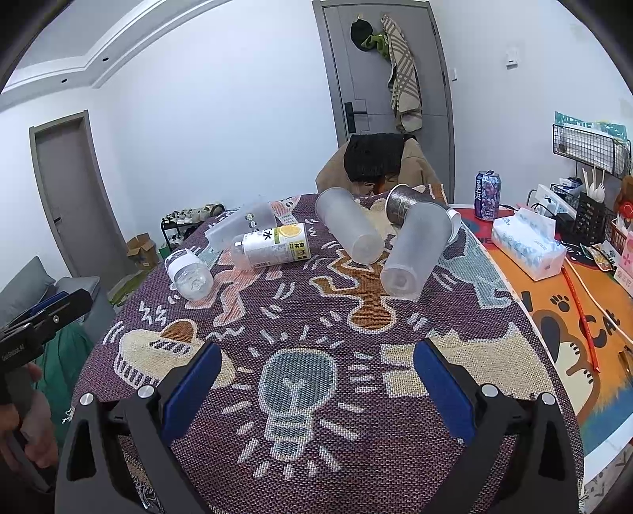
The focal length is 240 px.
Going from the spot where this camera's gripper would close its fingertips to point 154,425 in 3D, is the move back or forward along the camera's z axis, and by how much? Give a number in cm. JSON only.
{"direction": "back", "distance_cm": 8.1}

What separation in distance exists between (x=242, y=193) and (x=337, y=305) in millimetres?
1845

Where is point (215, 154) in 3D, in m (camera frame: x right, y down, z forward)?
(-0.832, -0.963, 1.712)

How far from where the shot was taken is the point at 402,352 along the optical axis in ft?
0.768

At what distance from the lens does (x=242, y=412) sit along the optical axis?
0.201 meters

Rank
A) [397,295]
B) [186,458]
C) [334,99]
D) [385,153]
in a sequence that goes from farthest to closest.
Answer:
1. [334,99]
2. [385,153]
3. [397,295]
4. [186,458]

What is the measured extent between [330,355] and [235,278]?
0.238 meters

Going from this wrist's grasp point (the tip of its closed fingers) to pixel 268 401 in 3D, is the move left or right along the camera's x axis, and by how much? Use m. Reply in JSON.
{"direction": "left", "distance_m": 0.048}

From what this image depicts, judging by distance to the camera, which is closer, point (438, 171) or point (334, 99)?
point (334, 99)

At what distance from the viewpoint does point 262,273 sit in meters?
0.410

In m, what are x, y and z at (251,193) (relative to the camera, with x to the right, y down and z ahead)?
(-0.542, -0.644, 1.893)

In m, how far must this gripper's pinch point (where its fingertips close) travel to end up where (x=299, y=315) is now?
0.183

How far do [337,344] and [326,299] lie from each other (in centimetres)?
7.6

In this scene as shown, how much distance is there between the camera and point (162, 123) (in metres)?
1.545

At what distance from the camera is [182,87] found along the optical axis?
4.481 feet

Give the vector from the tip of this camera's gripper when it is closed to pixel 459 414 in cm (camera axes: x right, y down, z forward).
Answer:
(4.9, 1.4, -6.6)

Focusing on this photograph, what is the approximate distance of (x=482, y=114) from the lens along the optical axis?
0.937 meters

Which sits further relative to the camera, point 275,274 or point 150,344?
point 275,274

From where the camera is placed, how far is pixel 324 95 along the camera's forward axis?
1.413 meters

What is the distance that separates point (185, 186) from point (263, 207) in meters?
1.852

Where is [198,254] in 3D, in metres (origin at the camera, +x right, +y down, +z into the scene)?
(-0.273, -0.039, 0.518)

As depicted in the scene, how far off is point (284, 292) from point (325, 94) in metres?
1.671

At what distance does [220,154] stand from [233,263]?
172.0cm

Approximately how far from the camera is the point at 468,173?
53.05 inches

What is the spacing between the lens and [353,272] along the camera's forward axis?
37.0 cm

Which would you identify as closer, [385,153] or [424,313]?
[424,313]

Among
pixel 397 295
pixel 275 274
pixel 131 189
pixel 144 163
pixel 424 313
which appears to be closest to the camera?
pixel 424 313
